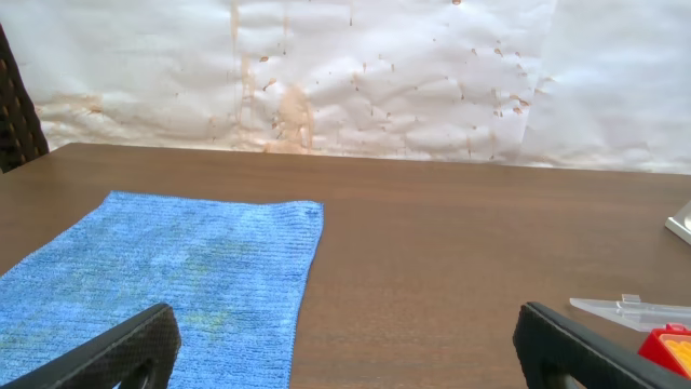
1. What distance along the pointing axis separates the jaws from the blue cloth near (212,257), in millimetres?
approx. 221 mm
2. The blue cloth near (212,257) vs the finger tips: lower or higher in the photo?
higher
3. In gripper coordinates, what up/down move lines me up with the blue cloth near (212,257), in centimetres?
14.9 cm down
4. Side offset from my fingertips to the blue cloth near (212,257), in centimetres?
14.8 cm left
